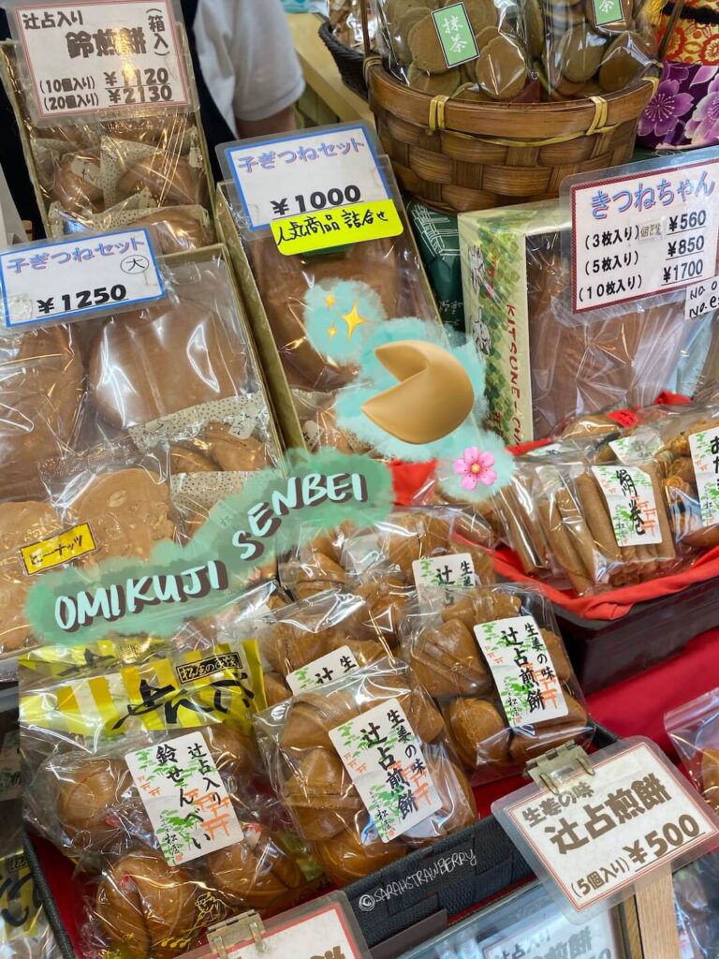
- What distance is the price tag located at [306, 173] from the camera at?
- 111.9 cm
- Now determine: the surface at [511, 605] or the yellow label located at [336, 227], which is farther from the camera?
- the yellow label located at [336, 227]
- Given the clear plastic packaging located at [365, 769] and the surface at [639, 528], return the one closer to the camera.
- the clear plastic packaging located at [365, 769]
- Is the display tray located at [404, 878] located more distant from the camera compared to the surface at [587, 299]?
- no
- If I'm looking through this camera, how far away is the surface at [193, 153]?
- 116.2 cm
